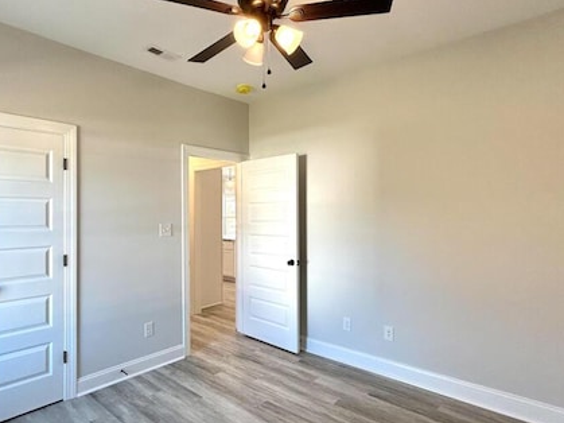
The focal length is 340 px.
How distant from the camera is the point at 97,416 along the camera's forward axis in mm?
2381

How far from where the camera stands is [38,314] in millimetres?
2417

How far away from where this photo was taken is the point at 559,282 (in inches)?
100

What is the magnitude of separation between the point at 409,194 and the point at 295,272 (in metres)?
1.34

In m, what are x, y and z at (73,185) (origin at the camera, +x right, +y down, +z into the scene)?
(-1.70, -0.21, 2.60)

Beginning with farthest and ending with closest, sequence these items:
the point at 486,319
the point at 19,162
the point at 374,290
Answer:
the point at 374,290 > the point at 486,319 > the point at 19,162

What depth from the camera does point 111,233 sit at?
9.44ft

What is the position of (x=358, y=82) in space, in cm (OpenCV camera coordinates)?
(71, -123, 339)

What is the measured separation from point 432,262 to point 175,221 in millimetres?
2390

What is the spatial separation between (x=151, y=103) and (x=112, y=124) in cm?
47

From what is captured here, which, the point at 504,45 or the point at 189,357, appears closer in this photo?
the point at 504,45

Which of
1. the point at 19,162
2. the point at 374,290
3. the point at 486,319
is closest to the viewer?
the point at 19,162

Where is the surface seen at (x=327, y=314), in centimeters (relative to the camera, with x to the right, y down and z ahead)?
(45, 106, 360)

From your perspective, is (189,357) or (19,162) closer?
(19,162)

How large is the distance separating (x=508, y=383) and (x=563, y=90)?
6.85 feet

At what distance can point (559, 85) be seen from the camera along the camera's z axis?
2540mm

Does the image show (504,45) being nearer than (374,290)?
Yes

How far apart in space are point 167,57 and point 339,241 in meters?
2.35

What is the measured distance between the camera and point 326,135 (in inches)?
142

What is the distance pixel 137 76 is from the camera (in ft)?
10.1

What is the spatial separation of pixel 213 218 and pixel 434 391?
3.65 m

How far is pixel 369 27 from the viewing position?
8.53 ft

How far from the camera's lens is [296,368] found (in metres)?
3.31
